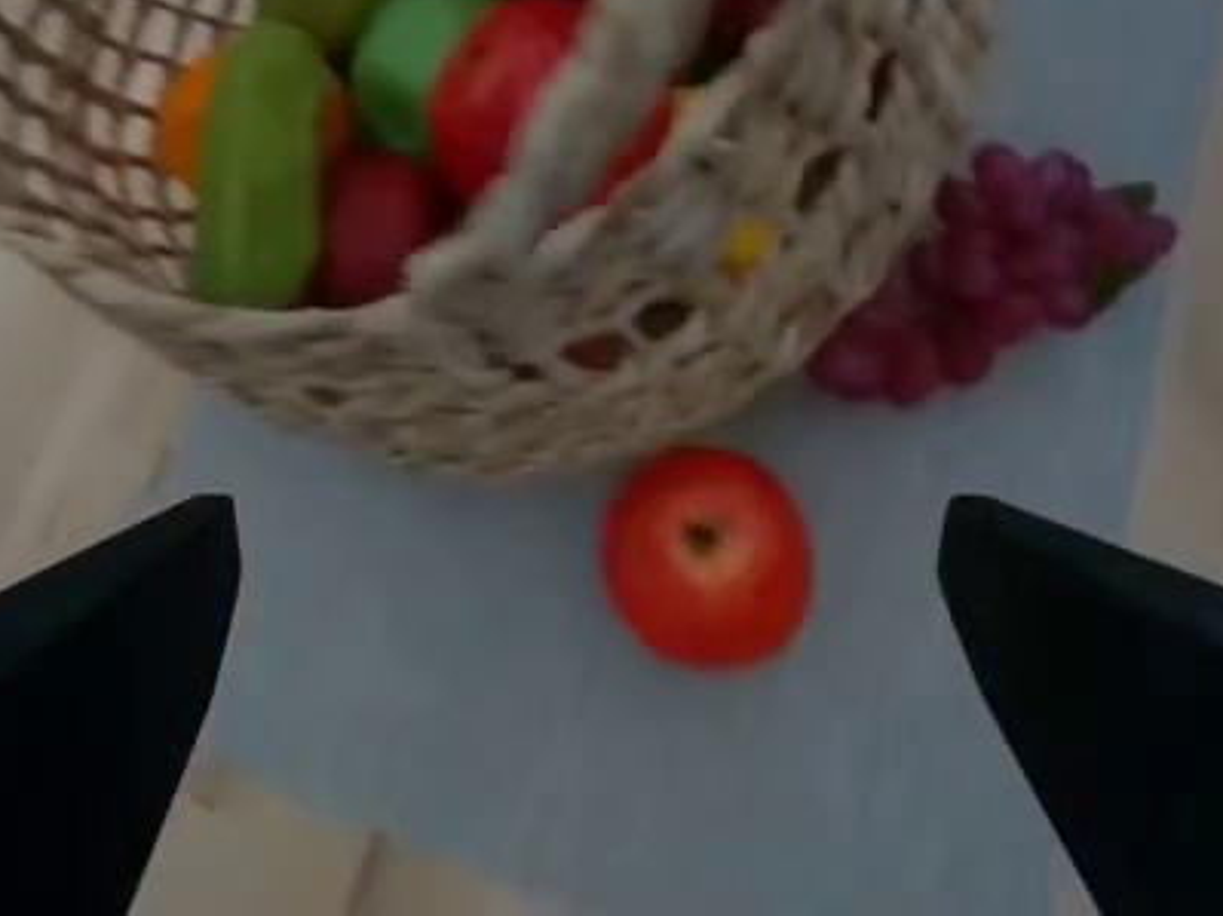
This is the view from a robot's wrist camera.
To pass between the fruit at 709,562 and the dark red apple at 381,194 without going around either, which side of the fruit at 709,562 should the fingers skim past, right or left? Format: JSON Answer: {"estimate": "left"}
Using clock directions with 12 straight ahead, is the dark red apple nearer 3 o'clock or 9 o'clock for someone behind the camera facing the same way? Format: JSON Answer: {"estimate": "9 o'clock"}
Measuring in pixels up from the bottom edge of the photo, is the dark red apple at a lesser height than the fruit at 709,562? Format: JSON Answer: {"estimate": "no"}
